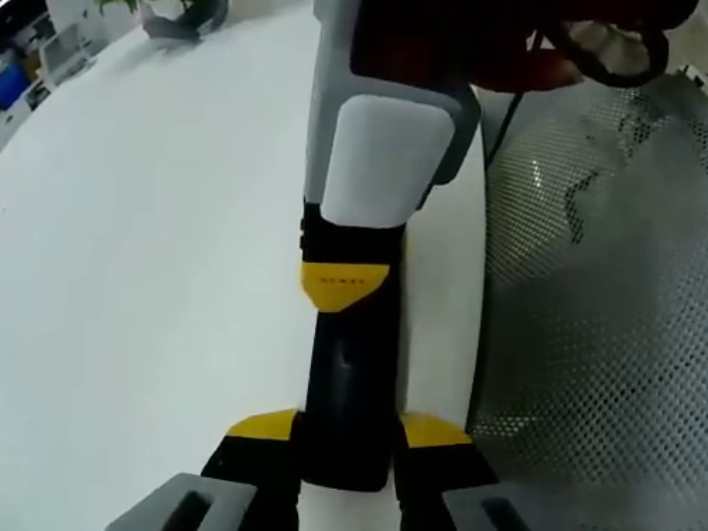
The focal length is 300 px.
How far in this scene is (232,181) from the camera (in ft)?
0.630

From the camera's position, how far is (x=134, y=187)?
195 millimetres

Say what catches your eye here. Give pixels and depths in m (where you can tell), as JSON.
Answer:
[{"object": "potted plant", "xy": [173, 6]}, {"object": "white mesh chair", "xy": [632, 326]}, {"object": "white table", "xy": [139, 267], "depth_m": 0.161}]

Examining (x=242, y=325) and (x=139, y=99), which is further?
(x=139, y=99)

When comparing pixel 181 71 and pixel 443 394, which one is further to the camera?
pixel 181 71

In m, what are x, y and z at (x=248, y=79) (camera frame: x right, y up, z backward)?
(-0.115, 0.202, -0.265)

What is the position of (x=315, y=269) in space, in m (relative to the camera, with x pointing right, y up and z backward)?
(-0.011, -0.001, -0.090)

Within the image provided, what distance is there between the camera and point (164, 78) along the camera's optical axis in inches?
11.57

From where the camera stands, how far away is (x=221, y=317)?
0.148 m

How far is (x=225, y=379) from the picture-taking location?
133 mm

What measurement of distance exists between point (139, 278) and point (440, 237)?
19.1cm

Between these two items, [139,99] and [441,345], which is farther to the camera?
[139,99]

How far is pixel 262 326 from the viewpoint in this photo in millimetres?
146

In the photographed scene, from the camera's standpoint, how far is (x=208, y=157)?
205mm

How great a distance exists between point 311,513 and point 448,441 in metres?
0.081

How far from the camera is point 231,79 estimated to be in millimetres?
268

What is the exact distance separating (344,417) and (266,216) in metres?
0.123

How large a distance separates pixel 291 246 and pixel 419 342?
8.7cm
